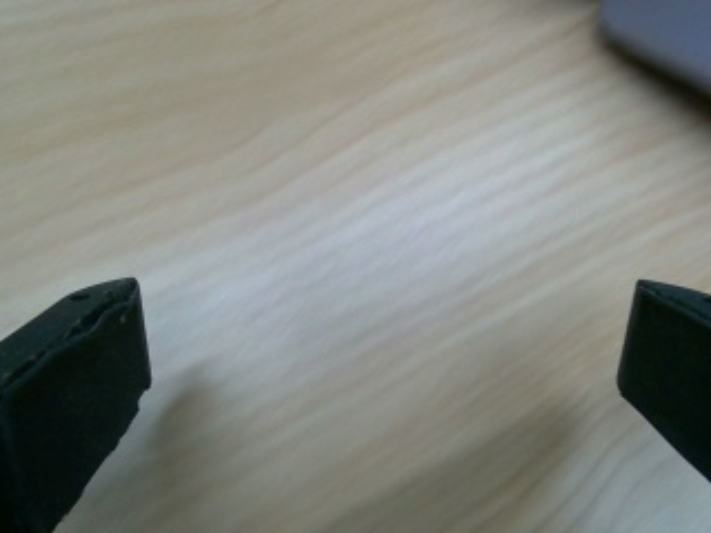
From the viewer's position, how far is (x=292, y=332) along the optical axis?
0.109 meters

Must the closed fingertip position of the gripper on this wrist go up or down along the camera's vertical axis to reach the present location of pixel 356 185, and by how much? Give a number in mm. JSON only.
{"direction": "up", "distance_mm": 28}

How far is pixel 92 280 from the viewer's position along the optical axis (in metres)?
0.111

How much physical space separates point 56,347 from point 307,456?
0.055 metres

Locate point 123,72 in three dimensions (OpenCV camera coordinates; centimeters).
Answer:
(-7.0, -5.9, 14.1)

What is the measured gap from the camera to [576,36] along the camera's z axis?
16.3cm

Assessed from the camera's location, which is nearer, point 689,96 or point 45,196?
point 45,196

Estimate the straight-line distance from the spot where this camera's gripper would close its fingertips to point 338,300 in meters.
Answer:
0.009

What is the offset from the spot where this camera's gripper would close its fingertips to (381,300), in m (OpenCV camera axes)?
(0.001, 0.002, 0.002)

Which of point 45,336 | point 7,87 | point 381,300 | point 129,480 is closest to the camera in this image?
point 45,336

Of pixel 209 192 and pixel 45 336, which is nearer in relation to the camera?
pixel 45 336

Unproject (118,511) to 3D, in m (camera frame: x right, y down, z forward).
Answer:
(-0.046, 0.048, 0.091)

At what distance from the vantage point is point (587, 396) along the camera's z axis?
0.109m

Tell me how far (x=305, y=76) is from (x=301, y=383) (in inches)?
3.66

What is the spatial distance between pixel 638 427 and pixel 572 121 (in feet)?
0.287

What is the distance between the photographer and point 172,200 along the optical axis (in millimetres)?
123

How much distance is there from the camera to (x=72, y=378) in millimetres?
63

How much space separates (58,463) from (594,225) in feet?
0.419

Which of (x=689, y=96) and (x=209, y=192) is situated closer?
(x=209, y=192)

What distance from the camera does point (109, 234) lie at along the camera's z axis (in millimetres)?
117

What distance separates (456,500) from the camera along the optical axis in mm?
97

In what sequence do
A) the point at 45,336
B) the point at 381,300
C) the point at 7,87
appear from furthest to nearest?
1. the point at 7,87
2. the point at 381,300
3. the point at 45,336

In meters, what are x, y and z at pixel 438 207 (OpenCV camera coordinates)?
(0.022, -0.016, 0.128)

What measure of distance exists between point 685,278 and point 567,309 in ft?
0.110

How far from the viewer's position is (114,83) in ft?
0.458

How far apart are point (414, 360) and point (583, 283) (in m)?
0.048

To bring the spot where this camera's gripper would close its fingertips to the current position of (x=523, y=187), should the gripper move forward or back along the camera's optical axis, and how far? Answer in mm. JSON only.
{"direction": "forward", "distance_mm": 20}
